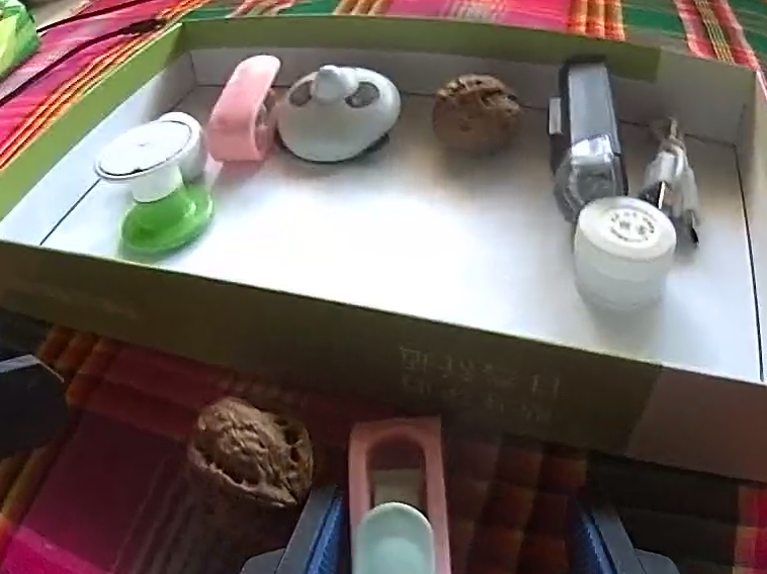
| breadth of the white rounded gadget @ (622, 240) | 3 centimetres |
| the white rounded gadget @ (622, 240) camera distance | 16 centimetres |
